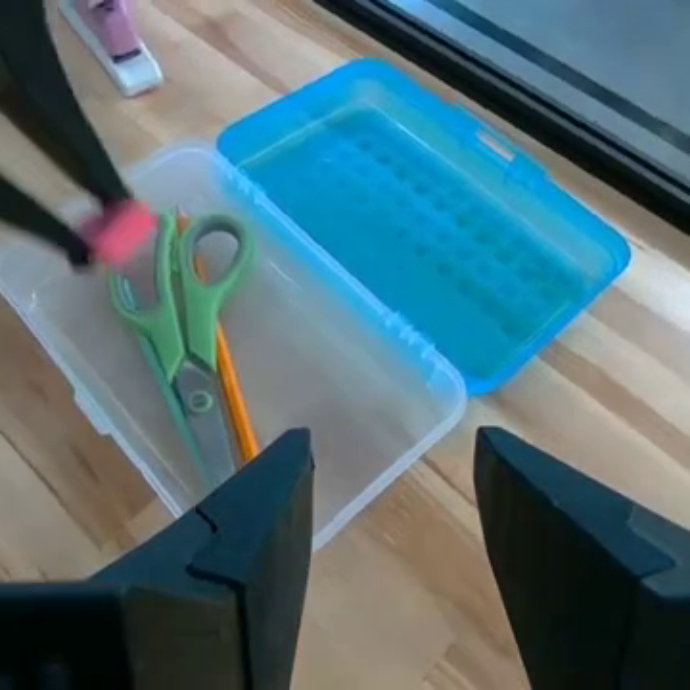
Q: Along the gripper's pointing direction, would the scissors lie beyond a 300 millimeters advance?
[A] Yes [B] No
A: B
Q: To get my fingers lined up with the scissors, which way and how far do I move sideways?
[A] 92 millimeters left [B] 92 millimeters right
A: A
